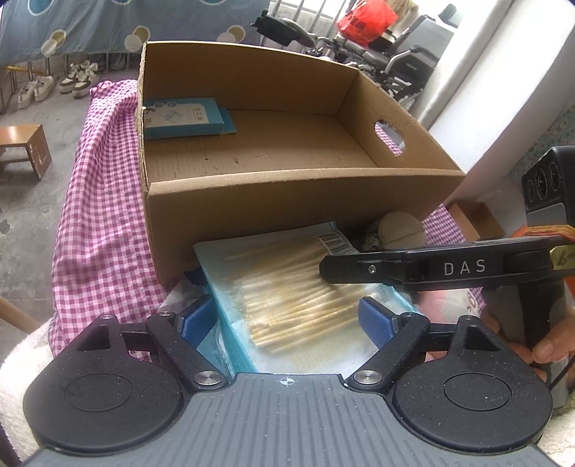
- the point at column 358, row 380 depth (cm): 6.0
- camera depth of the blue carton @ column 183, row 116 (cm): 31.1
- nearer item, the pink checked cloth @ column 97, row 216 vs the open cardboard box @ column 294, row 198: open cardboard box
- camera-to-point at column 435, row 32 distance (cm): 108.1
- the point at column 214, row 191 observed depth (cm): 14.2
